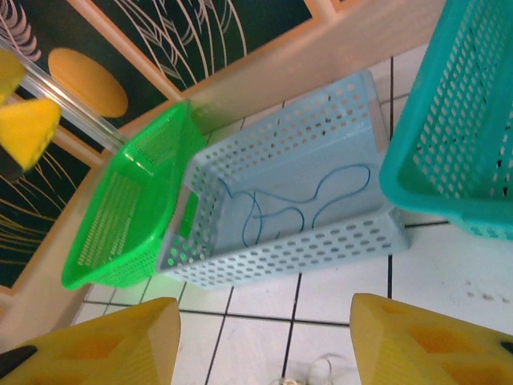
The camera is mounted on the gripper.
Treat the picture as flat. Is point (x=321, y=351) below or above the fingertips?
Point (x=321, y=351) appears below the fingertips in the picture.
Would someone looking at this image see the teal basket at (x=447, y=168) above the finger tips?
Yes.
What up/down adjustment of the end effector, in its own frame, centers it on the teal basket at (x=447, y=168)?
Move the gripper 28 mm down.
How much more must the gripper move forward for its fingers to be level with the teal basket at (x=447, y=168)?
Around 187 mm to go.
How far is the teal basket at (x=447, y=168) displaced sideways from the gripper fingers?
About 163 mm right.
